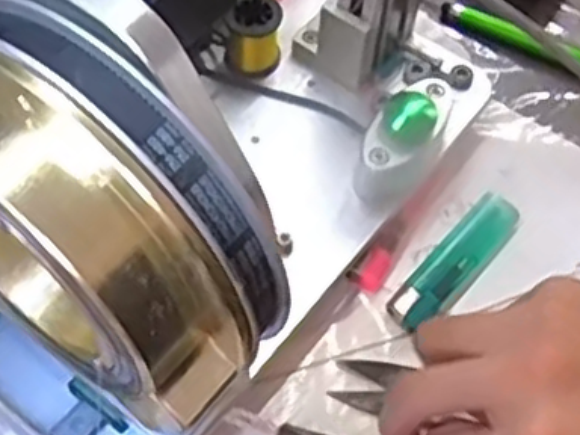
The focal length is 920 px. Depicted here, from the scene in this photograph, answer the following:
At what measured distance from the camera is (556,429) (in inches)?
11.31

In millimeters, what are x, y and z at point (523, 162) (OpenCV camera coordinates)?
(113, -27, 449)

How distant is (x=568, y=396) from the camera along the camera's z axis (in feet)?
0.957

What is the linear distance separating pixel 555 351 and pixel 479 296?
10.9 cm

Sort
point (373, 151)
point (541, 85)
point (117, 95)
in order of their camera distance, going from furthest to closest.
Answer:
point (541, 85) > point (373, 151) > point (117, 95)

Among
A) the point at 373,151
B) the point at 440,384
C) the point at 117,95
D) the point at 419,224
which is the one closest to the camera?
the point at 117,95

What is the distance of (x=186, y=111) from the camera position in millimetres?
213

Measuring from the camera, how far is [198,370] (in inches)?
9.45

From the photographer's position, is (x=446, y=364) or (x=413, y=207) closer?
(x=446, y=364)

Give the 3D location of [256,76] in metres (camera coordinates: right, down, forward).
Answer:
(-0.017, -0.069, 0.445)

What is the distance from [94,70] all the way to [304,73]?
0.249 metres

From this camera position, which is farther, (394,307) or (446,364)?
(394,307)

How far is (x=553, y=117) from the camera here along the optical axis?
0.466 metres

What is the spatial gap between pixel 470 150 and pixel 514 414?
184 millimetres

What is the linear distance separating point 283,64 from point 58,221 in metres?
0.263

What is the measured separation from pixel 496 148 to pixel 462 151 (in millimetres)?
17

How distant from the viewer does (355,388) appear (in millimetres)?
386

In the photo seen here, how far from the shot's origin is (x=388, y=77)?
0.446 meters

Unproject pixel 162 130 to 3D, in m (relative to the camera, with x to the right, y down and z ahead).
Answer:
(-0.029, -0.020, 0.206)

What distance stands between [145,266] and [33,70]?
51 mm

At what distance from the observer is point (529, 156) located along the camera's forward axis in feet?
1.482

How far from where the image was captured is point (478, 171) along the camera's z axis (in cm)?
44.7
